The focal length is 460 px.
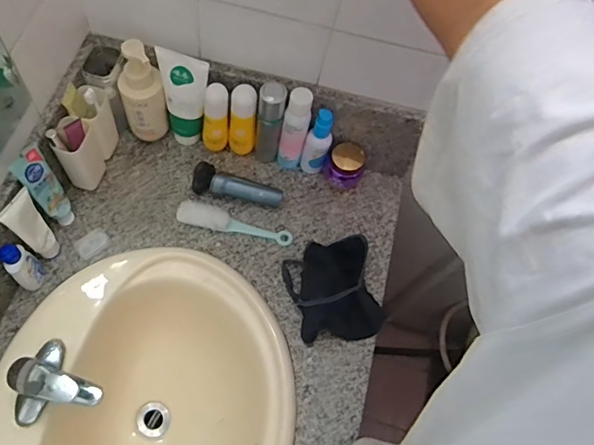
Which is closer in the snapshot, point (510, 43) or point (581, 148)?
point (581, 148)

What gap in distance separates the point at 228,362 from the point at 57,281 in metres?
0.320

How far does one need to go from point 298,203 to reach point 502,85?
1.888 feet

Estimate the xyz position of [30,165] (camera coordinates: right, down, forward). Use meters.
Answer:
(-0.389, -0.084, 0.626)

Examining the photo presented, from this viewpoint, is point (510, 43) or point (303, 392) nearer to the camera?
point (510, 43)

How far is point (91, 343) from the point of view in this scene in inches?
28.39

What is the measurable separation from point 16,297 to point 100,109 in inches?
13.45

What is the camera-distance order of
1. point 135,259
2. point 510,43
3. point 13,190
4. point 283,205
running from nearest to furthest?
1. point 510,43
2. point 13,190
3. point 135,259
4. point 283,205

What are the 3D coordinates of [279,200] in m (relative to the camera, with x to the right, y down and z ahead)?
(-0.034, -0.037, 0.806)

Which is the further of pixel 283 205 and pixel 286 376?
pixel 283 205

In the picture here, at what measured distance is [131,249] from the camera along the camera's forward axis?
75.5cm

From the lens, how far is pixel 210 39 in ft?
2.428

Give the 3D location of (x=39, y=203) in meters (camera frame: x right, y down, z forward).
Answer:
(-0.408, -0.030, 0.678)

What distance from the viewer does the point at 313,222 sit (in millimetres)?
827

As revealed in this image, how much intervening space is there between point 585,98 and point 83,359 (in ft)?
2.419

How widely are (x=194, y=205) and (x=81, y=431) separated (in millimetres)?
419

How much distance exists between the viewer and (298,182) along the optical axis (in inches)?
33.99

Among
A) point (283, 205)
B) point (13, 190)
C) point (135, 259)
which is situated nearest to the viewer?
point (13, 190)

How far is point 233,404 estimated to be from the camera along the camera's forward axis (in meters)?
0.763

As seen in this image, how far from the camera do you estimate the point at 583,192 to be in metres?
0.239

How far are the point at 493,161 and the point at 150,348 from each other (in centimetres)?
65.4

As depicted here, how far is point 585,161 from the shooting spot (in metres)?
0.244

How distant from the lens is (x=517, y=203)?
0.268m
